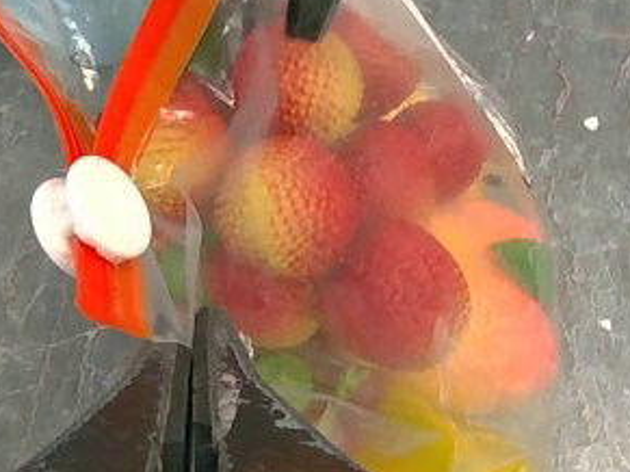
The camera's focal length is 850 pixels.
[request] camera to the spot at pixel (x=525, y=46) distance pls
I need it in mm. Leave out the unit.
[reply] 430
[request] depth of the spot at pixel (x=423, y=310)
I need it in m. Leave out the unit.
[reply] 0.232
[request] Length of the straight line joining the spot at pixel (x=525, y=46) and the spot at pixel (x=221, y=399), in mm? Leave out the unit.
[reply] 366
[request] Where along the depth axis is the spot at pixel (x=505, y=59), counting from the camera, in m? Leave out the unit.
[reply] 0.427
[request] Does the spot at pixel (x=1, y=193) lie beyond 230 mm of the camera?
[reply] Yep
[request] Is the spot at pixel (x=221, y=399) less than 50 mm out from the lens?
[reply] Nope
